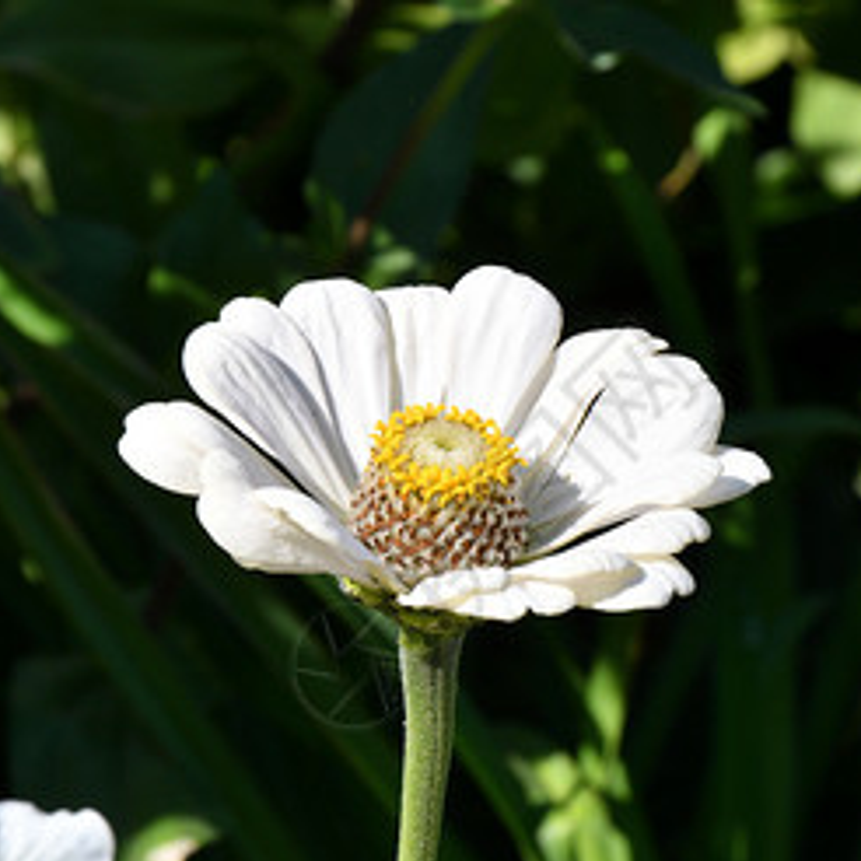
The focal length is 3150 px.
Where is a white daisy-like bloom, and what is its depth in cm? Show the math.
Pixel: (442, 449)
Endpoints: (134, 414), (764, 477)
Apparent size = √((764 − 134)² + (477 − 414)²) = 633 px
True size ≈ 6.2 cm
Distance = focal length × true size / apparent size = 3150 × 6.2 / 633 = 30.9 cm
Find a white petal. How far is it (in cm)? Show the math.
Pixel: (348, 355)
Endpoints: (327, 281), (365, 460)
Apparent size = √((365 − 327)² + (460 − 281)²) = 183 px
True size ≈ 1.8 cm
Distance = focal length × true size / apparent size = 3150 × 1.8 / 183 = 31.0 cm
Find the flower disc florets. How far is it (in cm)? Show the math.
Pixel: (439, 495)
Endpoints: (376, 428), (512, 561)
Apparent size = √((512 − 376)² + (561 − 428)²) = 190 px
True size ≈ 1.8 cm
Distance = focal length × true size / apparent size = 3150 × 1.8 / 190 = 29.8 cm
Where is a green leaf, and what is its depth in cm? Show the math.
Pixel: (407, 138)
Endpoints: (365, 222), (467, 26)
Apparent size = √((467 − 365)² + (222 − 26)²) = 221 px
True size ≈ 3.2 cm
Distance = focal length × true size / apparent size = 3150 × 3.2 / 221 = 45.6 cm
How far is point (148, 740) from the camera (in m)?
0.418
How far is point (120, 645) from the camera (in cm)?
40.7
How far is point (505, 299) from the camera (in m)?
0.314
